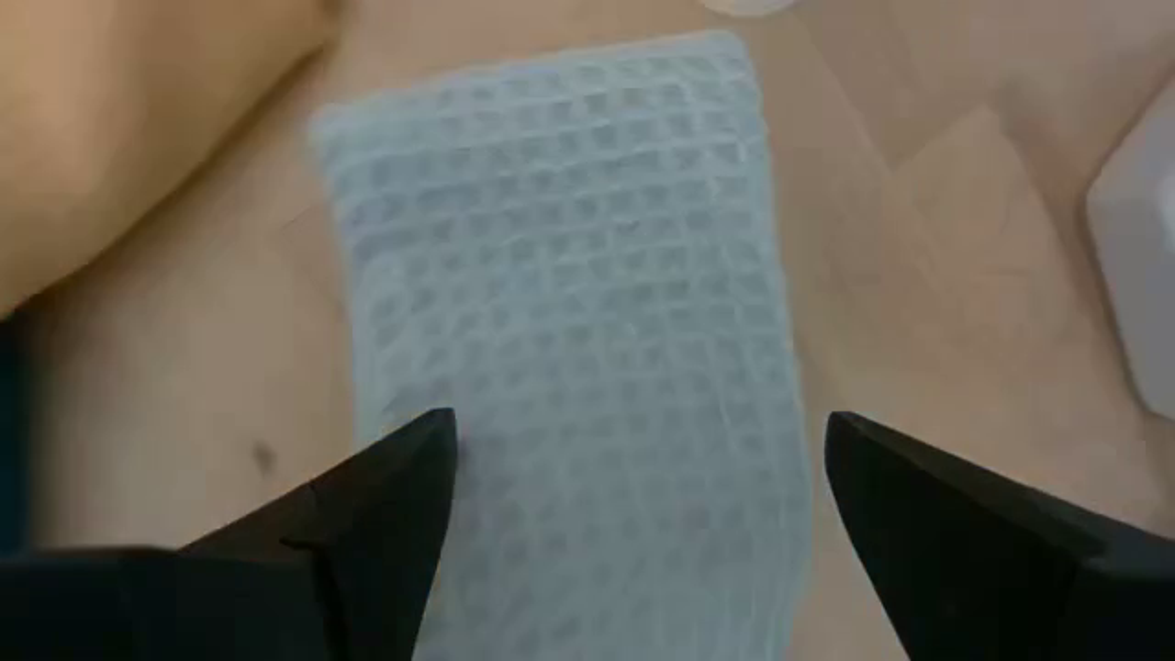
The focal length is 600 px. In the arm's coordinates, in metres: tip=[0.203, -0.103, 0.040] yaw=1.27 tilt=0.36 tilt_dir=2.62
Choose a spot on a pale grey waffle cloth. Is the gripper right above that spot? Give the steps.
Pale grey waffle cloth: at (570, 349)
Going straight down, the gripper lands at: (623, 411)
Error right in the picture ≈ -0.013 m
Error up in the picture ≈ 0.015 m
Picture right, in the arm's axes = (cos(yaw), sin(yaw)) = (cos(1.27), sin(1.27)) = (0.296, 0.955)
Picture up, in the arm's axes = (-sin(yaw), cos(yaw)) = (-0.955, 0.296)
Move = error right × picture right + error up × picture up = -0.013 × (0.296, 0.955) + 0.015 × (-0.955, 0.296) = (-0.018, -0.008) m
Target = tip + move = (0.203, -0.103) + (-0.018, -0.008) = (0.185, -0.111) m
Distance to move = √((-0.018)² + (-0.008)²) = 0.01970 m
Lined up (within 0.02 m)? 0.01970 < 0.02, so yes
